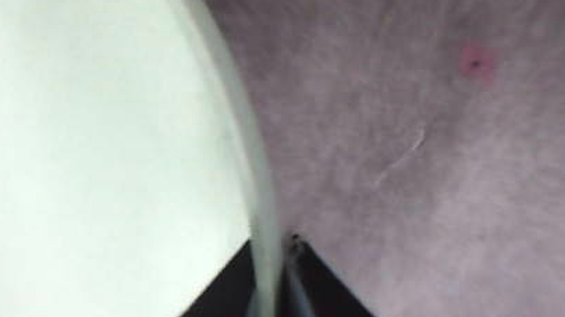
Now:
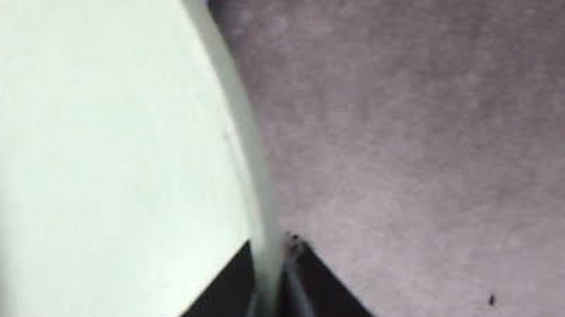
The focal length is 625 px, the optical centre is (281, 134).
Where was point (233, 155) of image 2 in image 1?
moved
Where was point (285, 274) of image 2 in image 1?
on the gripper
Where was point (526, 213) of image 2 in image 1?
hidden
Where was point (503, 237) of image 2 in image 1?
hidden
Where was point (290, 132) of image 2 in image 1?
out of view
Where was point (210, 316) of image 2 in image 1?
on the gripper
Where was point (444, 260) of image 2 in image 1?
out of view
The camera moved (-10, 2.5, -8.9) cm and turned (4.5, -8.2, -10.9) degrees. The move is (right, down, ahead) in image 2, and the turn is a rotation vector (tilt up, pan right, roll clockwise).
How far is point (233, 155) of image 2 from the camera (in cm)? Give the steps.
Same point in image 1: it moved, so can't triangulate
Depth by eye ≈ 11.0 cm
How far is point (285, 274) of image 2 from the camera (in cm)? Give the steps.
Same point in image 1: it moves with the camera, so can't triangulate
Depth by eye ≈ 11.5 cm
